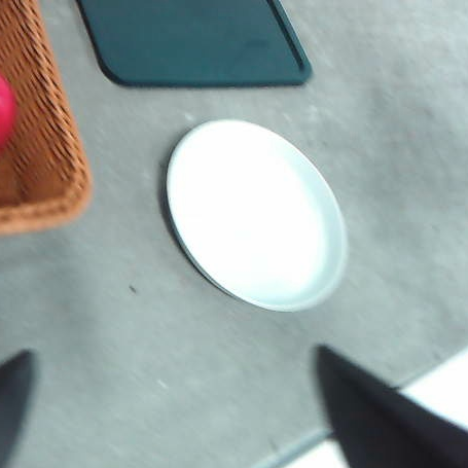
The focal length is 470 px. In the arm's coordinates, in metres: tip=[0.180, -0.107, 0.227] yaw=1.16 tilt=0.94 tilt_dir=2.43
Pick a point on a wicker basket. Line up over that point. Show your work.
Wicker basket: pixel (61, 154)
Spot straight below the gripper: (53, 452)
Gap right in the image ~ -0.028 m
Gap up in the image ~ 0.174 m
Image right, in the arm's axes = (cos(yaw), sin(yaw)) = (cos(1.16), sin(1.16)) = (0.399, 0.917)
Image up, in the arm's axes = (-sin(yaw), cos(yaw)) = (-0.917, 0.399)
Move = gap right * image right + gap up * image up = -0.028 * (0.399, 0.917) + 0.174 * (-0.917, 0.399) = (-0.171, 0.044) m
New position = tip + move = (0.180, -0.107) + (-0.171, 0.044) = (0.009, -0.063) m
Distance to move = sqrt((-0.171)**2 + 0.044**2) = 0.177 m
Lined up to begin with (within 0.02 m)? 0.177 >= 0.02, so no
